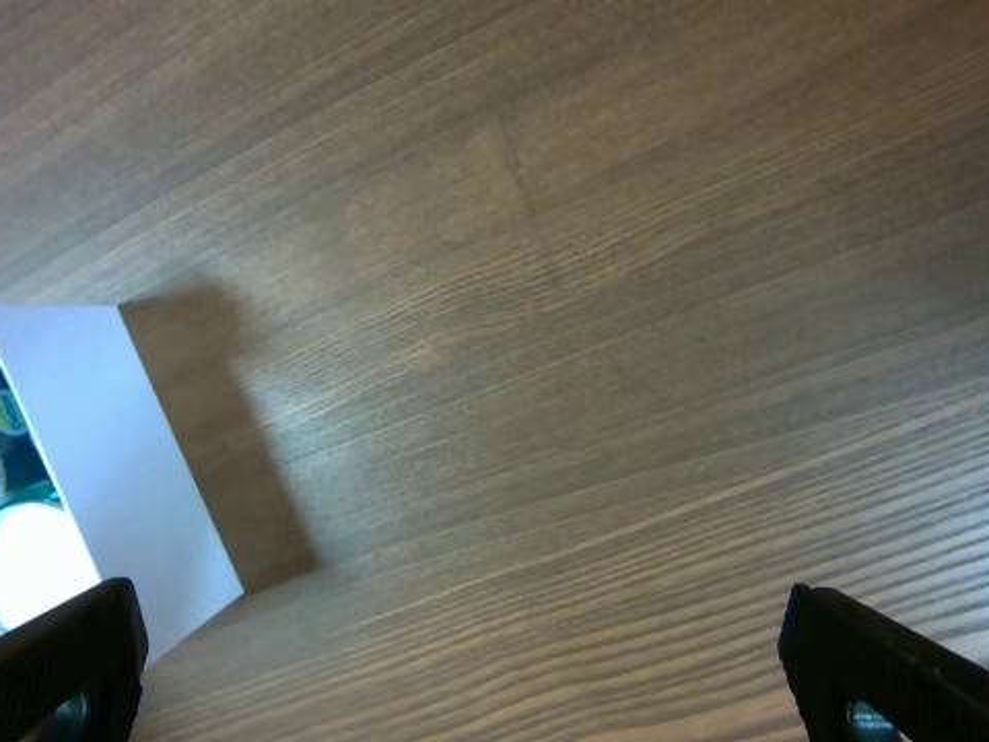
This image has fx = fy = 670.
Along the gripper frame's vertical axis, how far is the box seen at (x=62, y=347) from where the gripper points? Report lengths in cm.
You'd move 6.3 centimeters down.
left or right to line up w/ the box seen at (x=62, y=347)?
Looks like left.
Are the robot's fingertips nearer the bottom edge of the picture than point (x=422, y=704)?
No.
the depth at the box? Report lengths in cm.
The box sits about 34.9 centimeters away.
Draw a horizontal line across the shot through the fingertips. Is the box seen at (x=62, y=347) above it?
Yes.
